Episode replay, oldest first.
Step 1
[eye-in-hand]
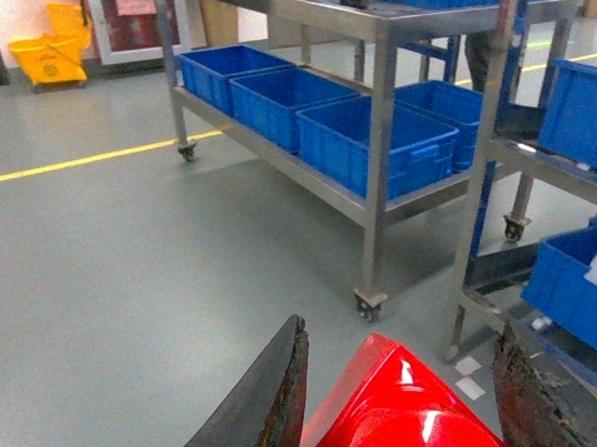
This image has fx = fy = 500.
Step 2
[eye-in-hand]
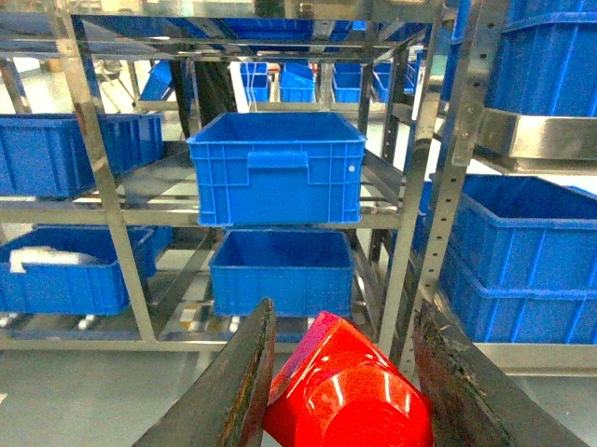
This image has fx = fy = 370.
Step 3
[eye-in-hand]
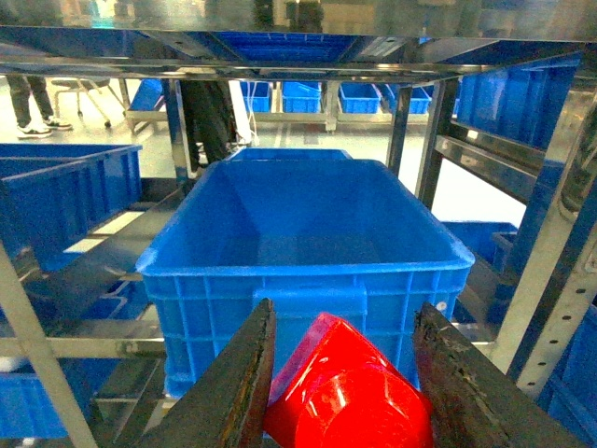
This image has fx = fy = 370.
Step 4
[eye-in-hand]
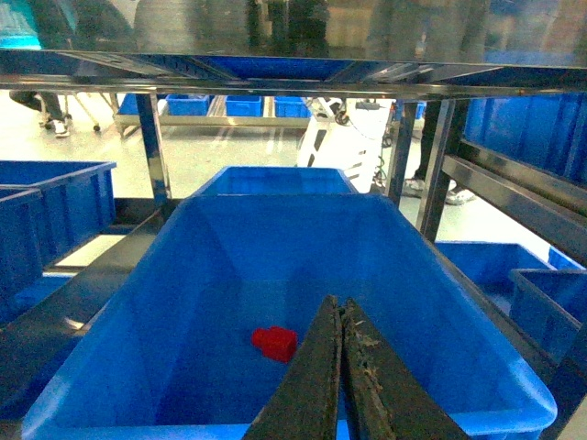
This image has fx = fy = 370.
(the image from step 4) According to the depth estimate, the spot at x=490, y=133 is 84.3cm from the camera.
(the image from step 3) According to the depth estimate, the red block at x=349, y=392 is 7.3cm from the camera.
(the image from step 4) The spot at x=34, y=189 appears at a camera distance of 68.3cm.
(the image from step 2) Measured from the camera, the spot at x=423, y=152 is 76.0cm away.
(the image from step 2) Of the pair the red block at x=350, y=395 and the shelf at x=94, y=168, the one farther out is the shelf.
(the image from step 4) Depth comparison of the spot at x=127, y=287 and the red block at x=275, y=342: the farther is the red block at x=275, y=342.
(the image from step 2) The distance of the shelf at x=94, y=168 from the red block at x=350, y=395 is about 82.8cm.
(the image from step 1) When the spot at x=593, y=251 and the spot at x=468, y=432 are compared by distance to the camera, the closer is the spot at x=468, y=432.
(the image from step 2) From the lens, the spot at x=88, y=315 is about 113.8cm away.
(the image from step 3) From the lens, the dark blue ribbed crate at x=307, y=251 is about 72.7cm away.
